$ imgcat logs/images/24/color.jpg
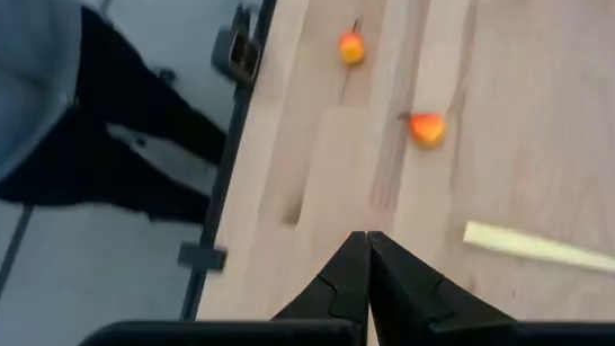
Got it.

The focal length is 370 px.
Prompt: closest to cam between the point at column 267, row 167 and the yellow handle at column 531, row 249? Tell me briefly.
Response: The yellow handle at column 531, row 249, it seems.

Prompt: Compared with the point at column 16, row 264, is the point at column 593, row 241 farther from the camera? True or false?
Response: false

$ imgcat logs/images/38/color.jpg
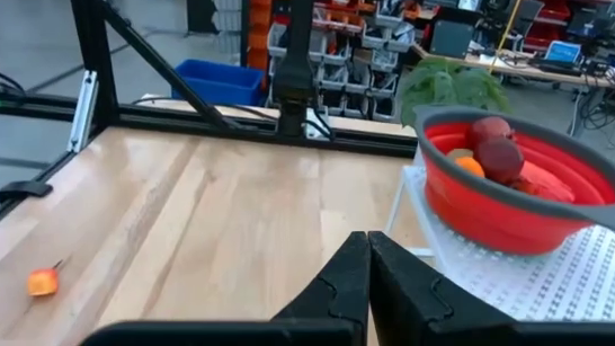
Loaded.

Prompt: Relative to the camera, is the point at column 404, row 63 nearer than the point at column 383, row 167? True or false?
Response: false

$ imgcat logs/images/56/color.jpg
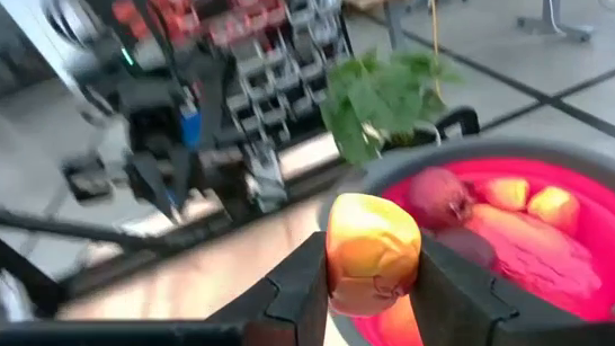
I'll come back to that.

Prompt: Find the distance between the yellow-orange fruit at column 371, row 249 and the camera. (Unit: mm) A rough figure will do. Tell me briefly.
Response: That's 87 millimetres.

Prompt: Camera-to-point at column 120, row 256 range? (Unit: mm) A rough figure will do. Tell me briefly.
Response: Roughly 698 millimetres.

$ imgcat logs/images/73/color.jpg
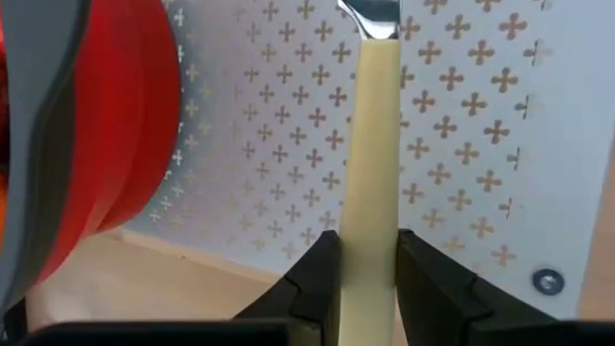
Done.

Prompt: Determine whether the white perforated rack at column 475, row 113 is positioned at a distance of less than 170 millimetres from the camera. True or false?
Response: true

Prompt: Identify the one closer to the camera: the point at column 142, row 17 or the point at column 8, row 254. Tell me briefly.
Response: Looks like the point at column 8, row 254.

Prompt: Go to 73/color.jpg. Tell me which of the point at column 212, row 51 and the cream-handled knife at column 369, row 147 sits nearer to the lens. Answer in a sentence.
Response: The cream-handled knife at column 369, row 147 is nearer the lens.

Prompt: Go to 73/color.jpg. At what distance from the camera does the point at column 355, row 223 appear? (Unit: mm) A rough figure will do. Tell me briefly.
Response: It's roughly 100 millimetres from the lens.

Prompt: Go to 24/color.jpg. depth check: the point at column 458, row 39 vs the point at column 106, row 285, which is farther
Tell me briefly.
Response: The point at column 106, row 285 lies farther out.

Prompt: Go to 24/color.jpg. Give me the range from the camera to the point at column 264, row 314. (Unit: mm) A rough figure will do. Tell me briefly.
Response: About 350 millimetres.

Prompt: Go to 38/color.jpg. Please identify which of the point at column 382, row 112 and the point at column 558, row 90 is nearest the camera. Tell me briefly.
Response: The point at column 382, row 112, it seems.

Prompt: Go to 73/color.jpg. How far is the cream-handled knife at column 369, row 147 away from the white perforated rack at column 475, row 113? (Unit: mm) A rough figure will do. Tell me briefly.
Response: The distance is about 41 millimetres.

